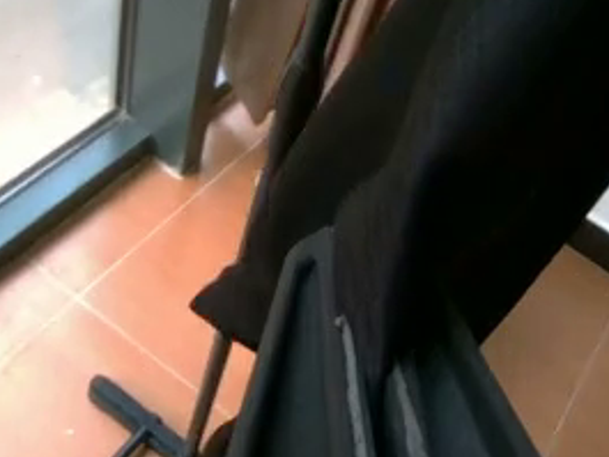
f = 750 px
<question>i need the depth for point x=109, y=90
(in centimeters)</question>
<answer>148.7cm</answer>
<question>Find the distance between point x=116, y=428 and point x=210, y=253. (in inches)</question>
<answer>15.8in</answer>
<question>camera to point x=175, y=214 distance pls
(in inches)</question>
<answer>58.3in</answer>
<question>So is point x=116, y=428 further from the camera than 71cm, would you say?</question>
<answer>yes</answer>
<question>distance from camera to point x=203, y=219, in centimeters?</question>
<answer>149.1cm</answer>
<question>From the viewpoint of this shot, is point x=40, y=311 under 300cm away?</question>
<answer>yes</answer>
